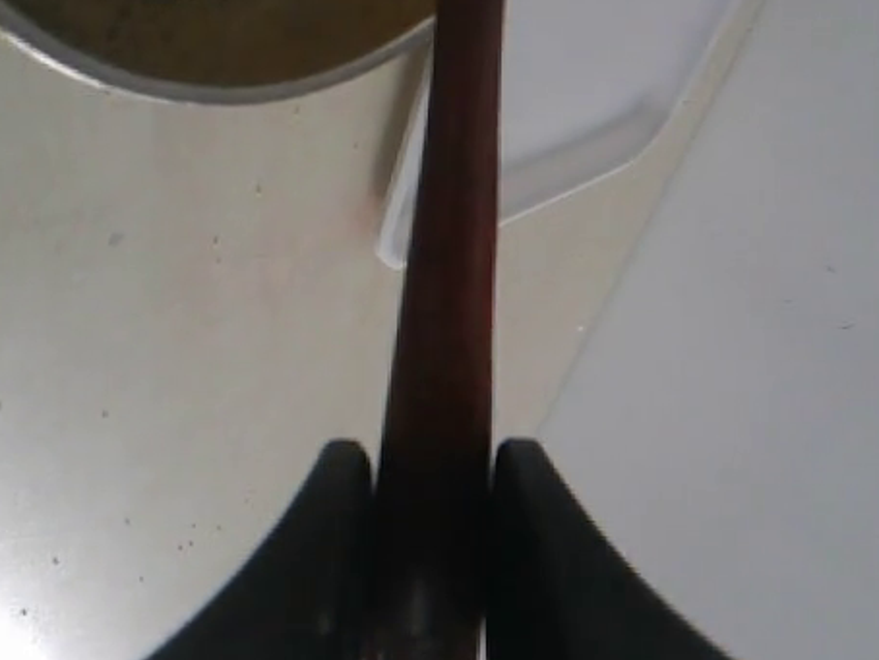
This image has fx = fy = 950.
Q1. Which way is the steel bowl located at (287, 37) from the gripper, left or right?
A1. left

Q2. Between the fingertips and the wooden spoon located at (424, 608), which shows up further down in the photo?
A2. the wooden spoon located at (424, 608)

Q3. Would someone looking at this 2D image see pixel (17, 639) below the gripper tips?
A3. yes

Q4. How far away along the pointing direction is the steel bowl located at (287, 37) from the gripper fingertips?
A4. 2.5 inches

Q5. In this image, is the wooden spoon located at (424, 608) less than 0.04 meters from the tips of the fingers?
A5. yes

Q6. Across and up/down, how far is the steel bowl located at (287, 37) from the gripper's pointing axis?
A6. left by 0.9 inches, up by 2.0 inches

